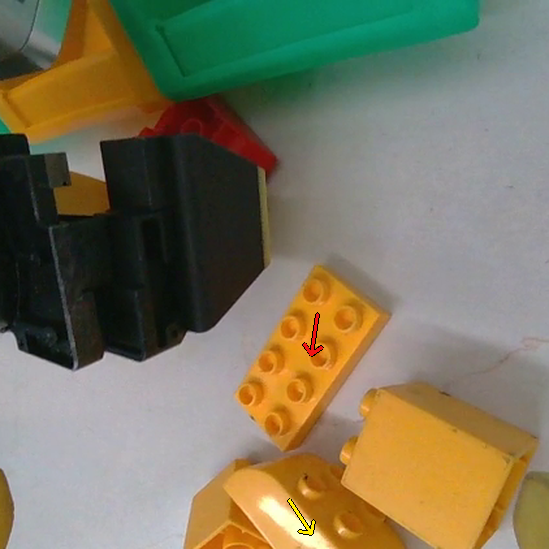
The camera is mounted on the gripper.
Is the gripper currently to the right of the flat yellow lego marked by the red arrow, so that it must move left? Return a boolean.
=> False
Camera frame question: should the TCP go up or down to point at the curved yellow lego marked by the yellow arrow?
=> Down
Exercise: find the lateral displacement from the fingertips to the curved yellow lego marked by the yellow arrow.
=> Right 1.5 centimetres
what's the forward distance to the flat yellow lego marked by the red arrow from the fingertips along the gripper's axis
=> 8.5 centimetres
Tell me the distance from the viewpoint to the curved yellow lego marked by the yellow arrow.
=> 15.3 centimetres
